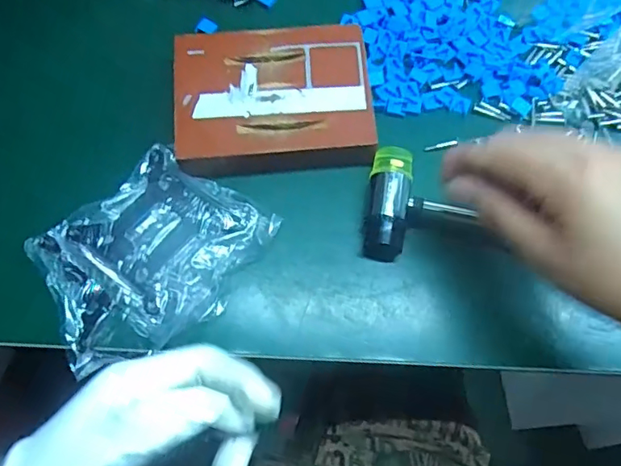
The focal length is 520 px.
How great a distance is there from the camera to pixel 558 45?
409mm

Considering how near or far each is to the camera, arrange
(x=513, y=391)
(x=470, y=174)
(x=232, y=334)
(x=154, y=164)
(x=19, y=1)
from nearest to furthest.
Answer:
1. (x=470, y=174)
2. (x=232, y=334)
3. (x=154, y=164)
4. (x=19, y=1)
5. (x=513, y=391)

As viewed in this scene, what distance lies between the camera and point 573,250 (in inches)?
9.53

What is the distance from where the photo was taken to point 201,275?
0.35 m

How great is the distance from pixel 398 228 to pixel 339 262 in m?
0.05

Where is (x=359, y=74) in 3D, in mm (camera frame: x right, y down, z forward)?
(35, -113, 374)

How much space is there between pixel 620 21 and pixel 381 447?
1.334ft

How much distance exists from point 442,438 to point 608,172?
1.075 feet

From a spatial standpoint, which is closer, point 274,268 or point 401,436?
point 274,268

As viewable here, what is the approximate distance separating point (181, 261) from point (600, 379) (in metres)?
0.68

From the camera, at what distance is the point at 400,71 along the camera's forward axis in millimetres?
404

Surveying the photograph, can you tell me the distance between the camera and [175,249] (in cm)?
36.0

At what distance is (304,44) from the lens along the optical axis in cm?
38.0

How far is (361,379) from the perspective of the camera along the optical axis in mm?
589

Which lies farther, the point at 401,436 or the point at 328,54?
the point at 401,436

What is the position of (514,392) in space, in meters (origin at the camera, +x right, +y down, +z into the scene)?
(0.309, 0.241, 0.795)

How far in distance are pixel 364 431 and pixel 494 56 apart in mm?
346

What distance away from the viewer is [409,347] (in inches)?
13.64

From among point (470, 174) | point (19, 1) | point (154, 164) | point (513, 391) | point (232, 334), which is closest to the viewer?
point (470, 174)

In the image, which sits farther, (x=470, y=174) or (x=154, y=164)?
(x=154, y=164)

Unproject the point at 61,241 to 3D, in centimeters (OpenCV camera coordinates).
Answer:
(-17.1, 0.6, 36.0)

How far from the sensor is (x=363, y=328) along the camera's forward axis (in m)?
0.35

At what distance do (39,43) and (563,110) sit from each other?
437 millimetres
